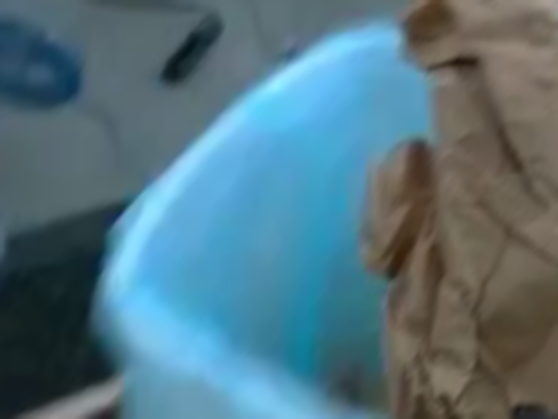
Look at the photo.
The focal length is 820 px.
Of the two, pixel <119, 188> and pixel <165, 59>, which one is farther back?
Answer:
pixel <165, 59>
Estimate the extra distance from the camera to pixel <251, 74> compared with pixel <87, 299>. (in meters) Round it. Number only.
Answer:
1.4
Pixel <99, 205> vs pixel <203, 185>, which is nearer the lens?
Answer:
pixel <203, 185>
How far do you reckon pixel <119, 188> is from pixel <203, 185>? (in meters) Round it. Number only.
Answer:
1.7
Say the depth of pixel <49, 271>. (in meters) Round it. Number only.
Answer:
0.9
